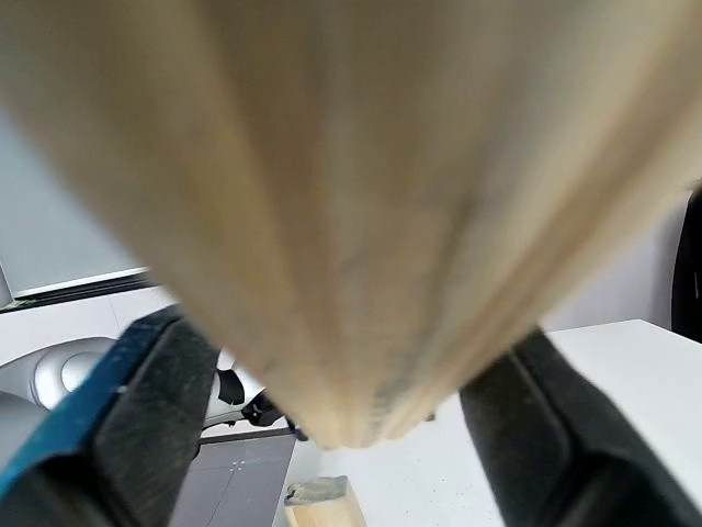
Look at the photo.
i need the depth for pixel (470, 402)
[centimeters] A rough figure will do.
Roughly 7cm from the viewpoint.

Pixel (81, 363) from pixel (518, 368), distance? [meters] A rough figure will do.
Around 0.32m, point to point.

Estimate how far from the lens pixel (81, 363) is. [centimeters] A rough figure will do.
Estimated at 26cm.

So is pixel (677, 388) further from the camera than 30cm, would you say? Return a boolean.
True

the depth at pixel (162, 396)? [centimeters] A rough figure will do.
It's about 6cm away.

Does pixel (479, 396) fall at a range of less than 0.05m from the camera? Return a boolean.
False

